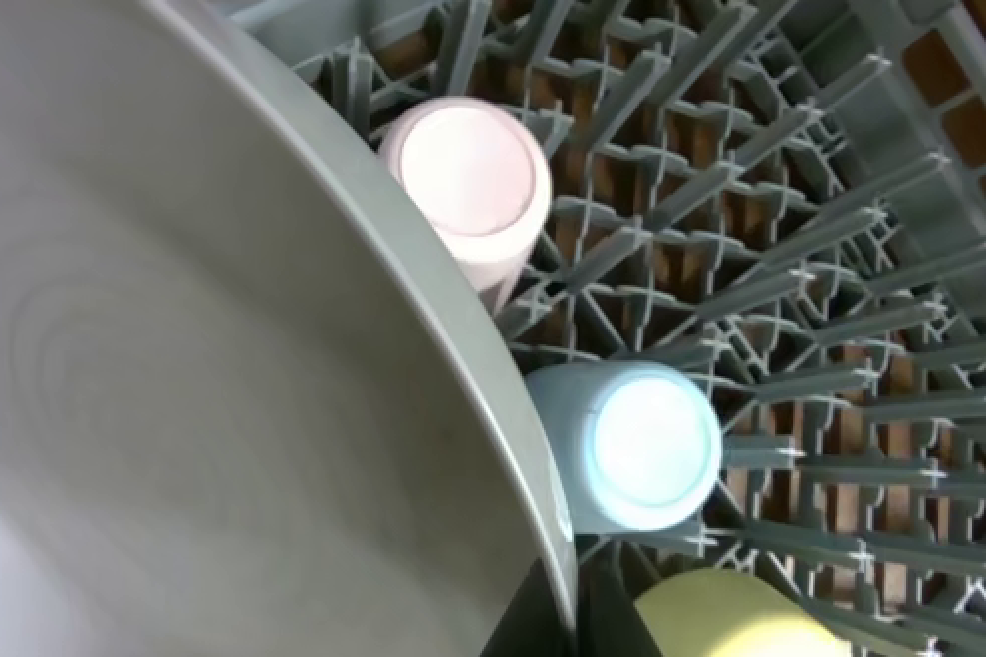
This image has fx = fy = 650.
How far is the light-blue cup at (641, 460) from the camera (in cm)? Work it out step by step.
Physical span ≈ 5.9 cm
Edge pixels: (609, 363), (663, 527)
Span in pixels = √((663 - 609)² + (527 - 363)²) = 173 px
Depth = focal length × physical span / span in pixels = 650 × 5.9 / 173 = 22.2 cm
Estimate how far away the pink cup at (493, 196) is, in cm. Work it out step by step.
Physical span ≈ 5.9 cm
Edge pixels: (425, 103), (531, 249)
Span in pixels = √((531 - 425)² + (249 - 103)²) = 180 px
Depth = focal length × physical span / span in pixels = 650 × 5.9 / 180 = 21.3 cm
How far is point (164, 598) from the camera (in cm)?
14.0
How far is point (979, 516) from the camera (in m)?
0.39
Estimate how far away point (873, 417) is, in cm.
36.7
